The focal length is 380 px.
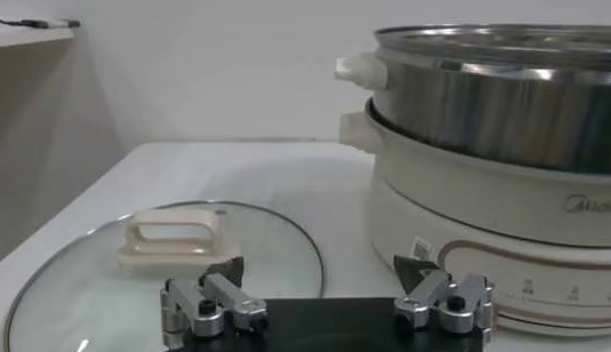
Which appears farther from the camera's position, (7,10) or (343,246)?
(7,10)

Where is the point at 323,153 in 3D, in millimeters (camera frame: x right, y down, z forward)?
(32, -39, 667)

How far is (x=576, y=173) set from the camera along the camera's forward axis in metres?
0.234

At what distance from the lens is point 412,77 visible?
28.8 cm

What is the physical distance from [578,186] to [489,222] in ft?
0.198

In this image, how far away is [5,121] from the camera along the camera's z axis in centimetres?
72.8

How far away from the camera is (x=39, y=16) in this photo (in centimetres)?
65.6

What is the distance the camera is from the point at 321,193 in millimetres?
536

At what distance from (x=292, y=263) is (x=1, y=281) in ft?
0.947

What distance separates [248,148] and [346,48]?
0.824ft

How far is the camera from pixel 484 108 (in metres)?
0.247

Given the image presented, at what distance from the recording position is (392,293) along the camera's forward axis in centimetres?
35.5

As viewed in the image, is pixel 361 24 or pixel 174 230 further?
pixel 361 24

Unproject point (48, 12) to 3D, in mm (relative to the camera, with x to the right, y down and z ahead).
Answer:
(-456, -290, 652)

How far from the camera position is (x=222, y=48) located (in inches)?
26.33

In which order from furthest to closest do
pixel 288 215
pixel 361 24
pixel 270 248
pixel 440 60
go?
pixel 361 24
pixel 288 215
pixel 270 248
pixel 440 60

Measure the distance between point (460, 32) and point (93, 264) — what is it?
48.6 cm

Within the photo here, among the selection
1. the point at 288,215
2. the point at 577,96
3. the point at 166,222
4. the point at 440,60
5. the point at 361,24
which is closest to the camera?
the point at 577,96

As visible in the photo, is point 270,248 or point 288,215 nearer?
point 270,248

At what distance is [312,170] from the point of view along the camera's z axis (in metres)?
0.606

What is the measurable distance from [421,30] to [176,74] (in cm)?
45.3

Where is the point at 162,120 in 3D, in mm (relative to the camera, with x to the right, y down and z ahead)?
(-278, -107, 724)

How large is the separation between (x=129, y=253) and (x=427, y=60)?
31.4 centimetres
